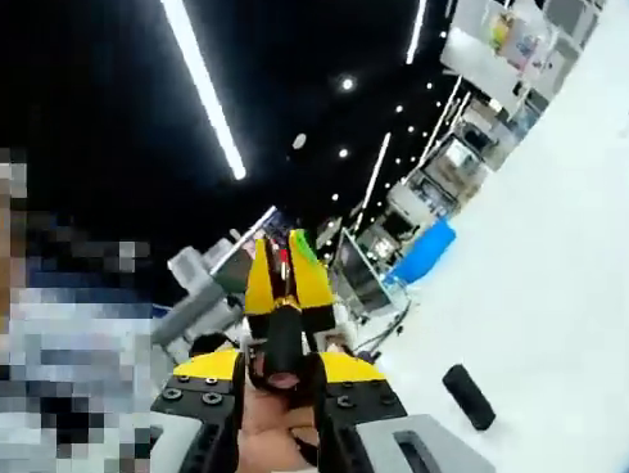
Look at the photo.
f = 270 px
What's the distance to the surface at [170, 171] from the camera position (metres)? Use a full sentence.

In this image, the depth of the surface at [170, 171] is roughly 2.67 metres.

The short black cylinder at [467, 397] is how far from the camera (metres)? Use a full sentence.

Looking through the camera, the short black cylinder at [467, 397] is about 0.12 metres away.

If you measured from the camera, would the surface at [416, 135] or the surface at [280, 453] be closer? Use a full sentence.

Of the surface at [416, 135] and the surface at [280, 453], the camera is closer to the surface at [280, 453].

what depth is the surface at [150, 100] at
Give it in metres. Tell me briefly.

The depth of the surface at [150, 100] is 1.90 metres.

Is it more than 5 metres from the camera to the surface at [276, 142]?

No

which one is more distant the surface at [100, 41] or the surface at [452, 297]
Use a full sentence.

In this photo, of the surface at [100, 41] and the surface at [452, 297], the more distant one is the surface at [100, 41].

